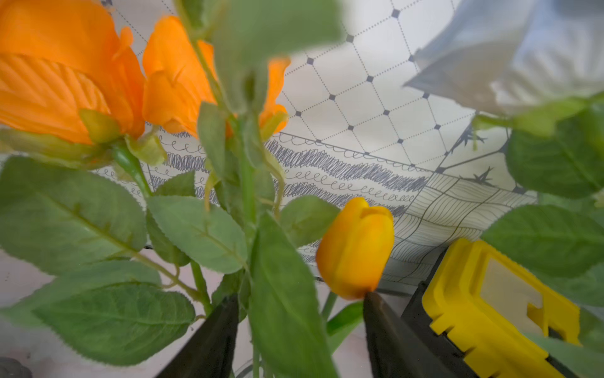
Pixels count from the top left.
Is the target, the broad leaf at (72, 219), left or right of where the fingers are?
left
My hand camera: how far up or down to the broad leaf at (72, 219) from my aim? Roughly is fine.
3 cm up
